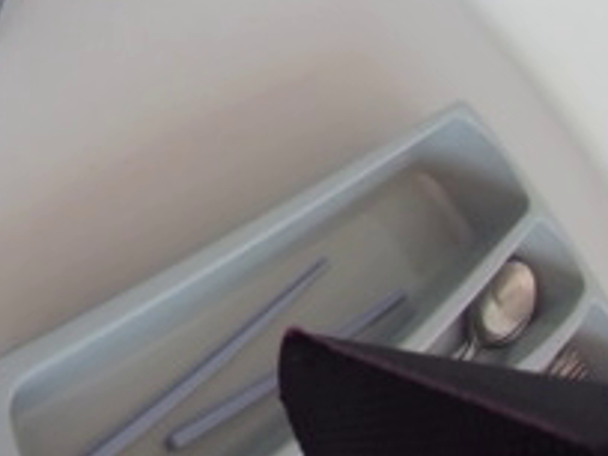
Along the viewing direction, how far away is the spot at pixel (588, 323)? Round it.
Measured from the camera, the spot at pixel (588, 323) is 42 cm away.
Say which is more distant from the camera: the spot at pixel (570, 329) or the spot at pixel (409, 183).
Of the spot at pixel (570, 329) and the spot at pixel (409, 183), the one farther from the camera is the spot at pixel (409, 183).
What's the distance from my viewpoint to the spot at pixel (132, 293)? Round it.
The spot at pixel (132, 293) has a depth from the camera of 25 cm.
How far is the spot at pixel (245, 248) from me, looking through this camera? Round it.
Seen from the camera, the spot at pixel (245, 248) lies at a depth of 28 cm.
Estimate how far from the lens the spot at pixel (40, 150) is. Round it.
From the viewpoint of this photo, the spot at pixel (40, 150) is 30 cm away.
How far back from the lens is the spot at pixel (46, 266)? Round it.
The spot at pixel (46, 266) lies at roughly 28 cm from the camera.
